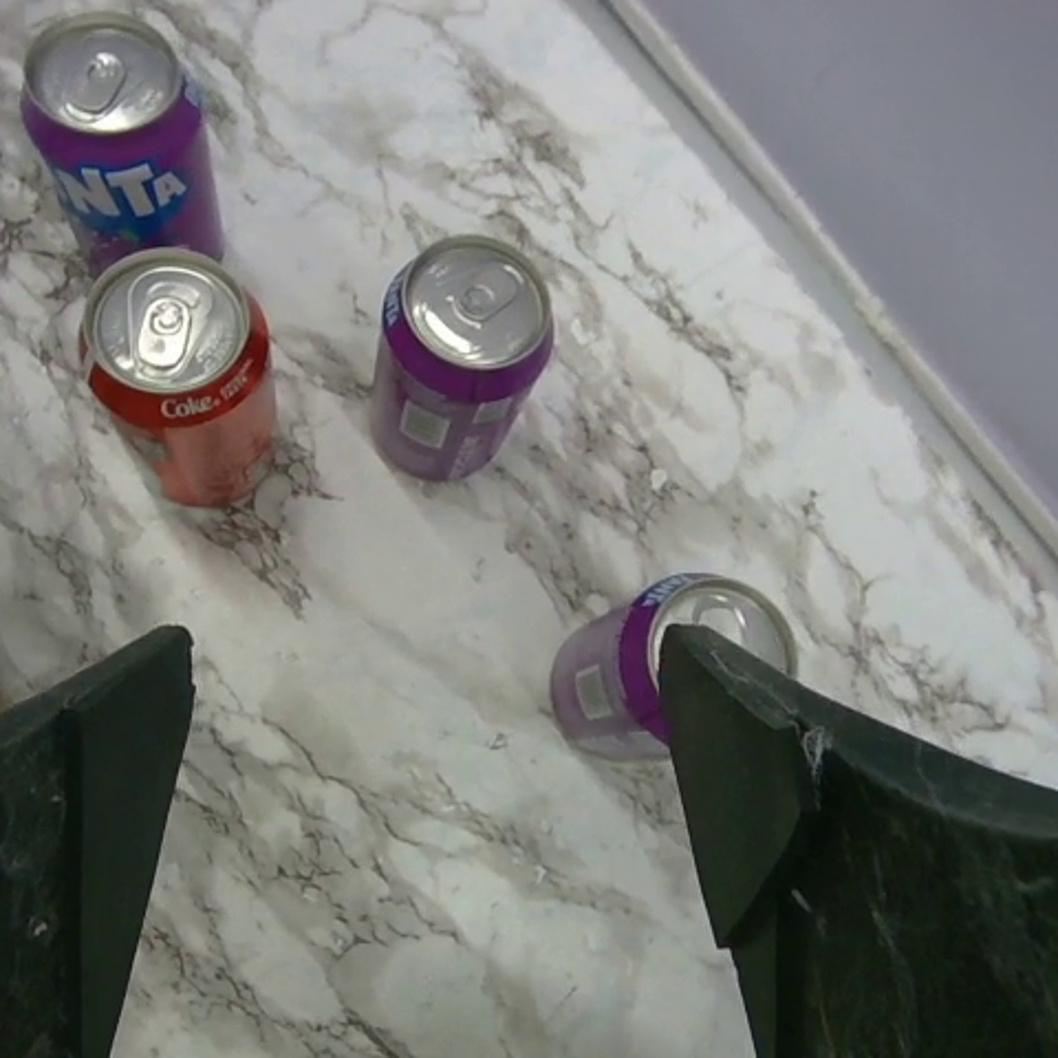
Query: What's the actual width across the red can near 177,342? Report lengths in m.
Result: 0.062
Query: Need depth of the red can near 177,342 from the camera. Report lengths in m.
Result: 0.288
